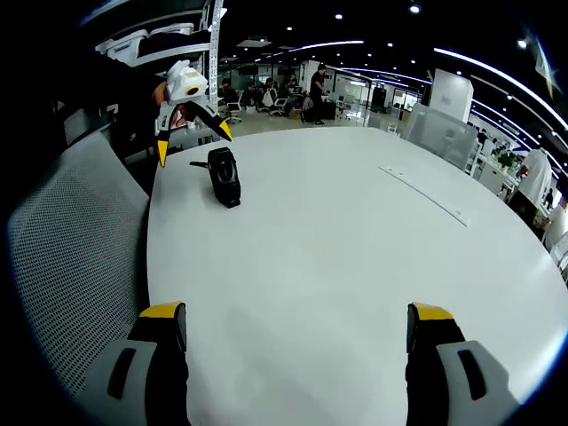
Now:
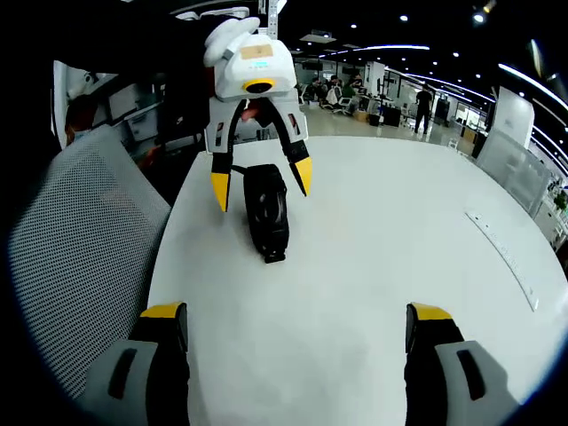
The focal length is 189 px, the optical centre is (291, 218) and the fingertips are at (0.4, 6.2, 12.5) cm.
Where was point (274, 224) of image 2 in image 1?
[230, 182]
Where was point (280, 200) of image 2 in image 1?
[232, 165]
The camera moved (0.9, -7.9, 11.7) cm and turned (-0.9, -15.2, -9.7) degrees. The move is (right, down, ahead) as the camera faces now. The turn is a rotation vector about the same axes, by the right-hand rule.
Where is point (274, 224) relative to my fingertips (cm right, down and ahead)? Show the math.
In image 1: (230, 182)
Lens distortion: small
Corrected for the turn = (230, 182) rotated by (0.9, 15.2, 9.7) degrees = (289, 175)
Disparity in y = 175 - 224 = -49 px
Pixels from centre = 175 - 218 = -43 px
Depth = (focal length * move down - pixels from centre * move ahead) / disparity = (189 * (-7.9) - (-43) * 11.7) / (-49) = (-1493.1 - (-503.1)) / (-49) = -990 / (-49) = 20.2 cm
Right of the camera = (x - centre x) * depth / focal length = (274 - 291) * 20.2 / 189 = -1.8 cm
Down from the camera = (y - centre y) * depth / focal length = (224 - 218) * 20.2 / 189 = 0.6 cm
Offset = (right, down, depth) - fingertips = (-1.8, 0.6, 20.2) - (0.4, 6.2, 12.5) = (-2.2, -5.6, 7.7) cm
Would closing now pinch that exact spot? no
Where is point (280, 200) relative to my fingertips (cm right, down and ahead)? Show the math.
In image 1: (232, 165)
Lens distortion: too large to triangulate
Depth ~ 20.1 cm
Right of the camera = (x - centre x) * depth / focal length = (280 - 291) * 20.1 / 189 = -1.2 cm
Down from the camera = (y - centre y) * depth / focal length = (200 - 218) * 20.1 / 189 = -1.9 cm
Offset = (right, down, depth) - fingertips = (-1.2, -1.9, 20.1) - (0.4, 6.2, 12.5) = (-1.6, -8.1, 7.6) cm
Would closing now pinch that exact spot? no
